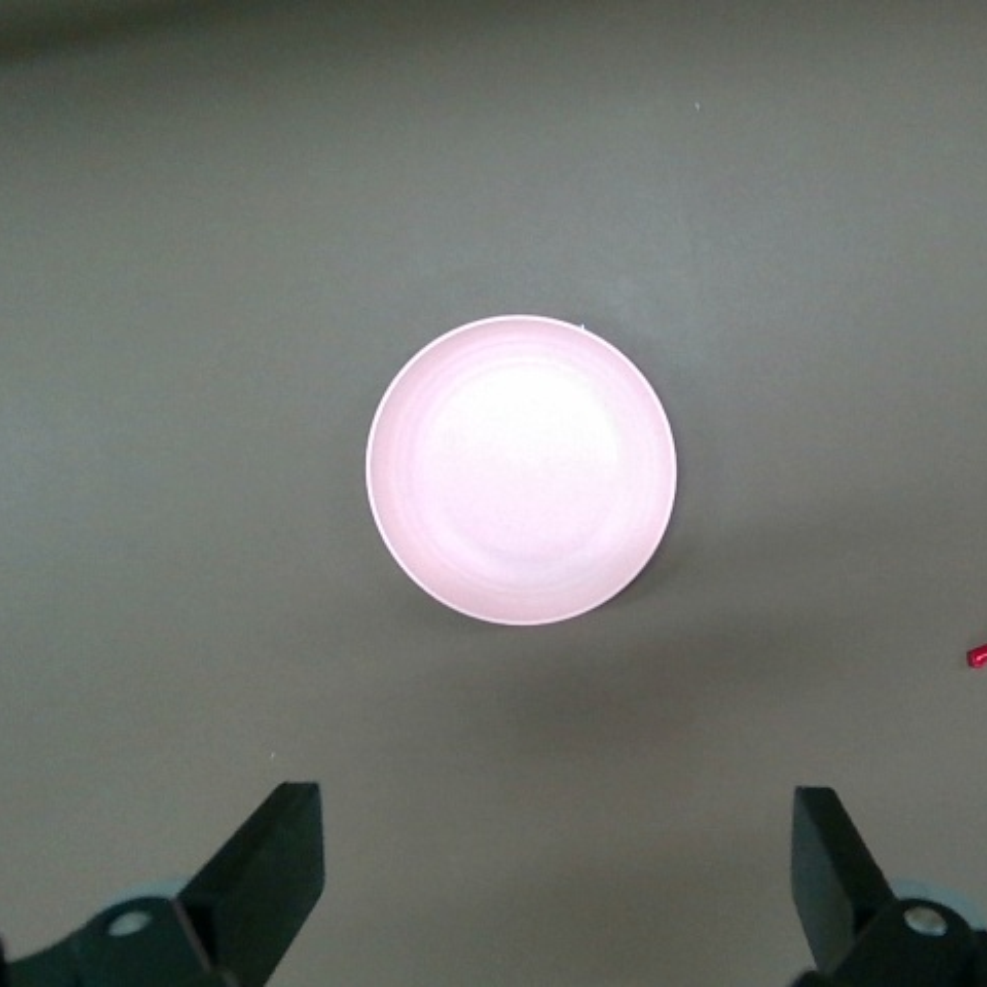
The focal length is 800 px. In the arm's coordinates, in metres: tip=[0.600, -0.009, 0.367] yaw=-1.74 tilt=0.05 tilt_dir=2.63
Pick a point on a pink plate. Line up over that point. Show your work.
Pink plate: at (519, 447)
Where the gripper would land: (604, 524)
Gap right in the picture ≈ -0.055 m
Gap up in the picture ≈ 0.053 m
Picture right, in the arm's axes = (cos(yaw), sin(yaw)) = (cos(-1.74), sin(-1.74)) = (-0.168, -0.986)
Picture up, in the arm's axes = (-sin(yaw), cos(yaw)) = (0.986, -0.168)
Move = gap right · picture right + gap up · picture up = -0.055 · (-0.168, -0.986) + 0.053 · (0.986, -0.168) = (0.061, 0.045) m
New position = tip + move = (0.600, -0.009) + (0.061, 0.045) = (0.661, 0.036) m
Distance to move = √(0.061² + 0.045²) = 0.076 m
Lined up before moving (within 0.02 m)? 0.076 ≥ 0.02, so no
